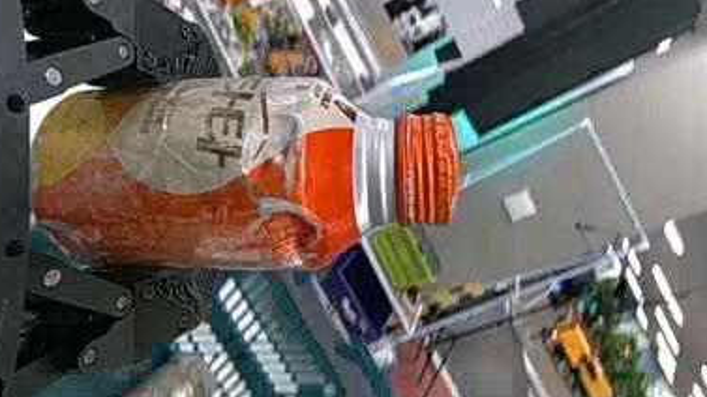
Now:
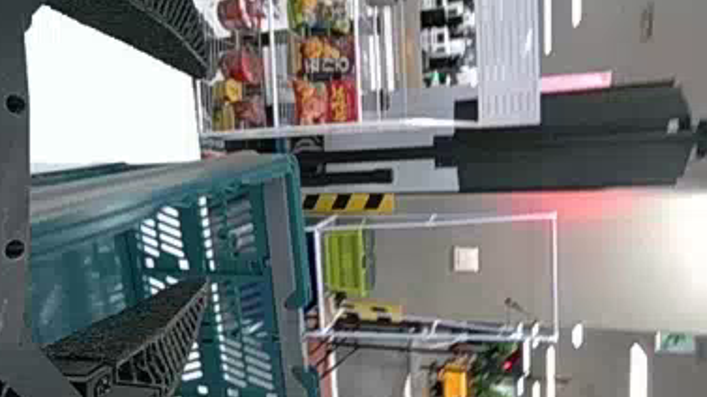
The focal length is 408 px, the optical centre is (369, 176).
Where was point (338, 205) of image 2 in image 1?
hidden
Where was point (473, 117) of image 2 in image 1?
[456, 54]
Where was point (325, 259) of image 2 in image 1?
[382, 261]
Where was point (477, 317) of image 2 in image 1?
[558, 256]
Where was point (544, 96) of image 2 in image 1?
[520, 4]
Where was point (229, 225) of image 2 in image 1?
hidden
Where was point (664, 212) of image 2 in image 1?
[703, 68]
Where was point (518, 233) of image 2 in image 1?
[560, 156]
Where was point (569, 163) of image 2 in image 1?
[573, 55]
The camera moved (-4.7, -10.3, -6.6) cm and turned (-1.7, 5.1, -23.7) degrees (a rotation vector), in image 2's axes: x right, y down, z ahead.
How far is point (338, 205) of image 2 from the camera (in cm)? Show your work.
Same point in image 1: hidden, so can't triangulate
Estimated depth ≈ 229.0 cm
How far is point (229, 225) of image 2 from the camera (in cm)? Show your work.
Same point in image 1: hidden, so can't triangulate
Estimated depth ≈ 47.8 cm
